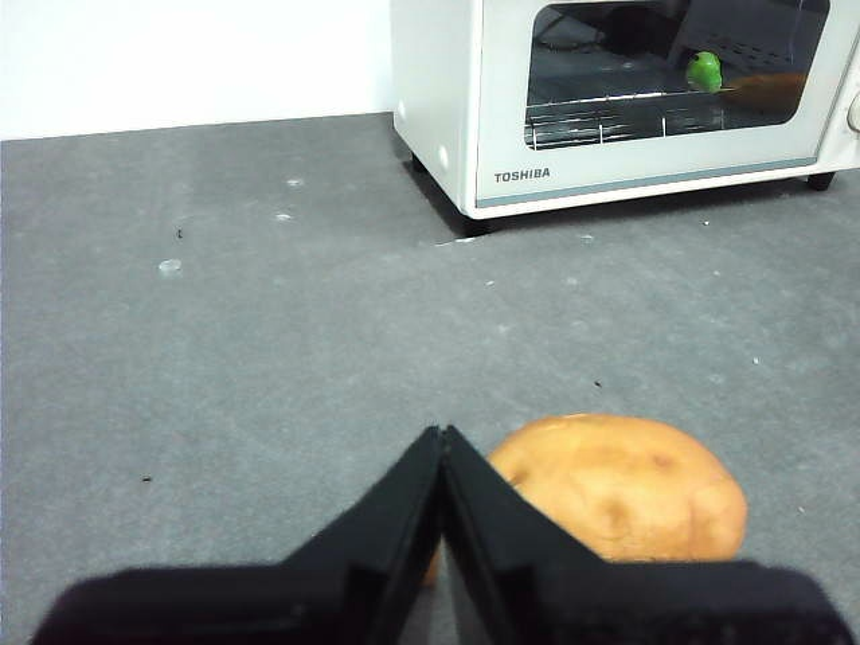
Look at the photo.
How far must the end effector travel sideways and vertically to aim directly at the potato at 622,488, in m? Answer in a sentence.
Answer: Move 0.054 metres to the right and 0.040 metres down.
